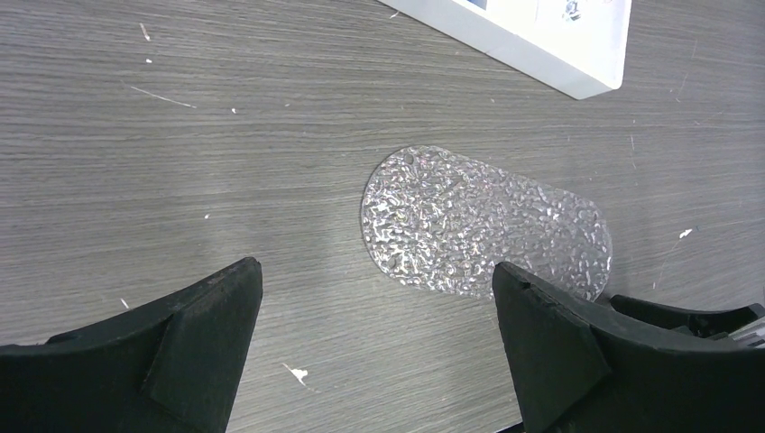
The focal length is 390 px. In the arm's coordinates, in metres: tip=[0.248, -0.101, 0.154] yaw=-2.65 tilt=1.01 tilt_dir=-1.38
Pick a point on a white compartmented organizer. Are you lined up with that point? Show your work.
White compartmented organizer: at (558, 38)
Spot straight below the gripper: (292, 255)
Error right in the image ≈ 0.260 m
Error up in the image ≈ 0.217 m
Image right, in the arm's axes = (cos(yaw), sin(yaw)) = (cos(-2.65), sin(-2.65)) = (-0.882, -0.472)
Image up, in the arm's axes = (-sin(yaw), cos(yaw)) = (0.472, -0.882)
Move = error right · image right + error up · image up = 0.260 · (-0.882, -0.472) + 0.217 · (0.472, -0.882) = (-0.127, -0.314) m
Target = tip + move = (0.248, -0.101) + (-0.127, -0.314) = (0.121, -0.415) m
Length of the move = √((-0.127)² + (-0.314)²) = 0.339 m
Lined up (within 0.02 m)? 0.339 ≥ 0.02, so no
